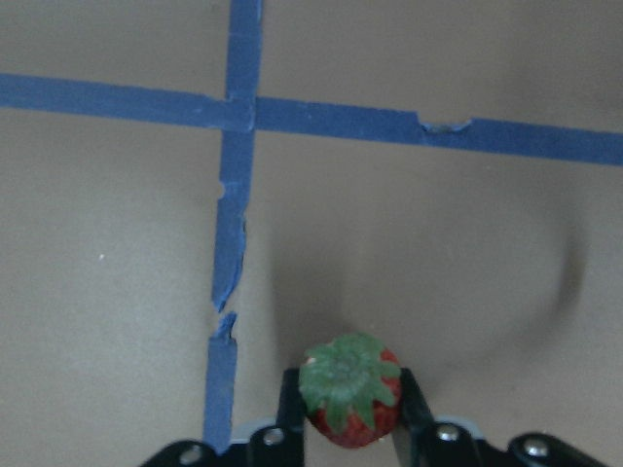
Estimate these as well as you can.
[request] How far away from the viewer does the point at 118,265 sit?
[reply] 0.144 m
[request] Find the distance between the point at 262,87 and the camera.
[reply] 0.136 m
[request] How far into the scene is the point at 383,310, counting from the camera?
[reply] 0.147 m
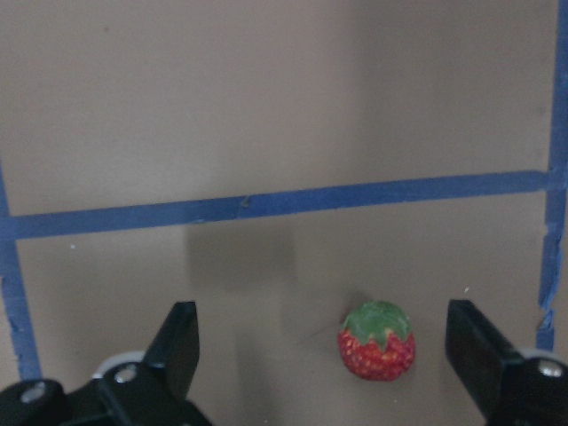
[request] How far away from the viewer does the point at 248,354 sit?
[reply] 0.187 m
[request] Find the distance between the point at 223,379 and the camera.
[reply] 0.189 m
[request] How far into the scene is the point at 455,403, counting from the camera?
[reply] 0.203 m
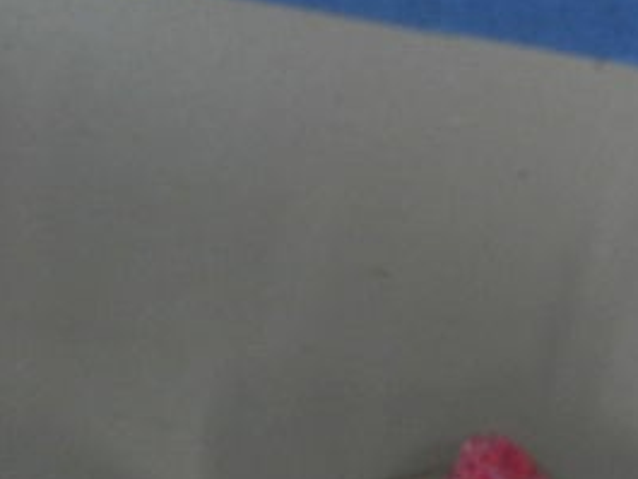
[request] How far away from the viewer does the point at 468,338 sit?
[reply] 0.136 m
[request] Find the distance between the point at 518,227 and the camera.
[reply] 0.130 m
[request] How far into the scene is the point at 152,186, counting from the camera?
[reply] 0.131 m
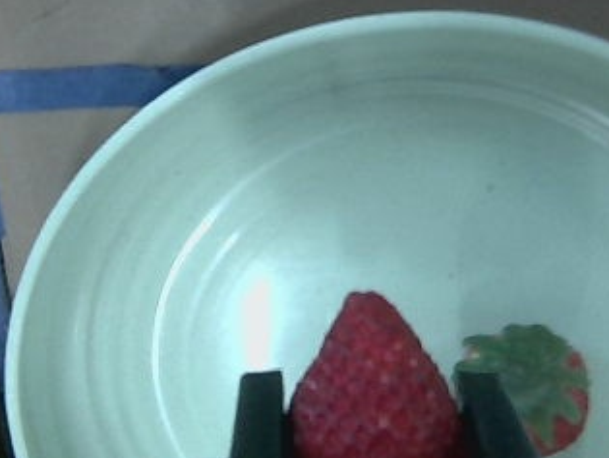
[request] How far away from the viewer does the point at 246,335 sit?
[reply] 0.227 m
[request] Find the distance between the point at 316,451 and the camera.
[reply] 0.140 m
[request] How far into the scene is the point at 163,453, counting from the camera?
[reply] 0.239 m
